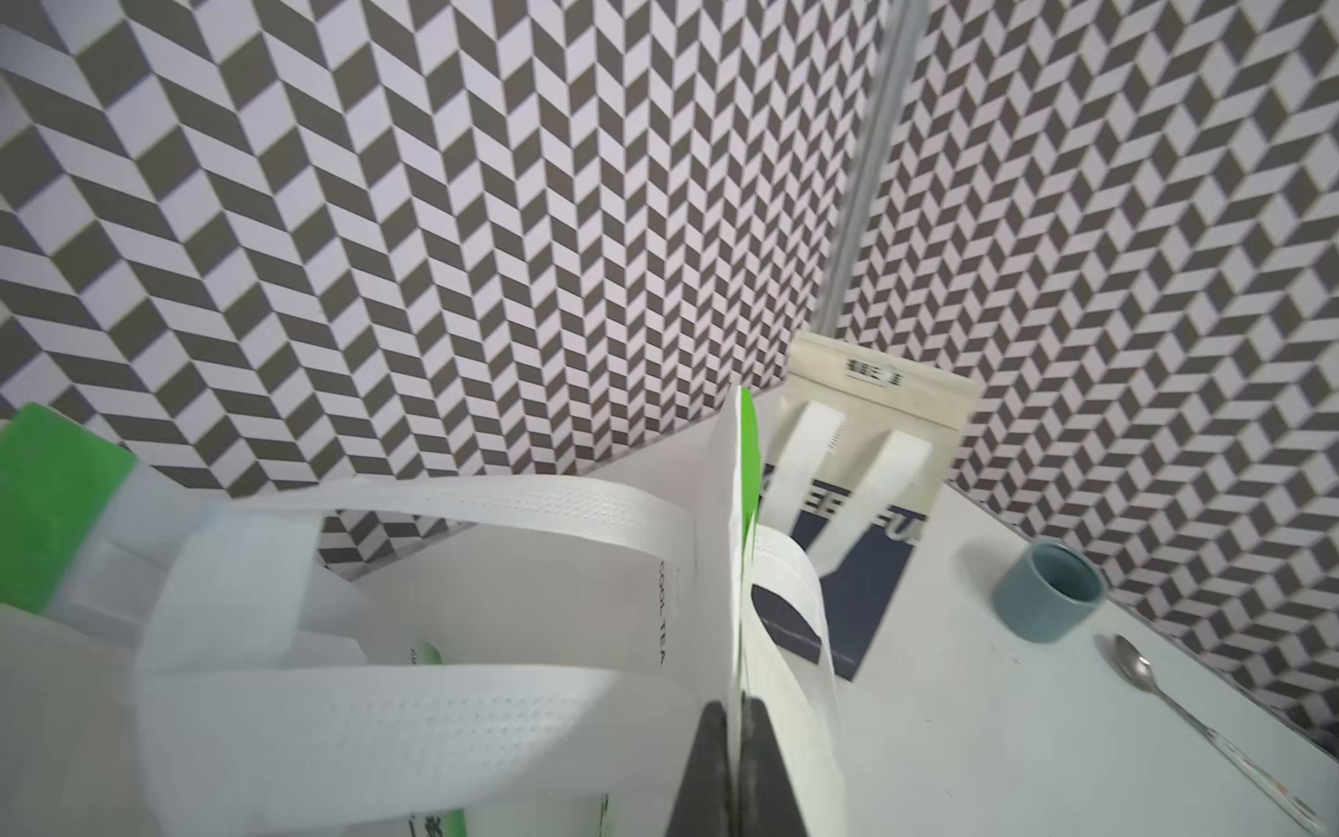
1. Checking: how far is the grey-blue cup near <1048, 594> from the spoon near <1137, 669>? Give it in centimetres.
Approximately 12.2 cm.
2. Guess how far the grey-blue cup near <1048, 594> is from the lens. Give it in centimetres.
Approximately 43.7 cm.
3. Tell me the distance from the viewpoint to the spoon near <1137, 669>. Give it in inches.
Approximately 17.7 in.
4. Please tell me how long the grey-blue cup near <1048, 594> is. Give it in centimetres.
Approximately 10.1 cm.
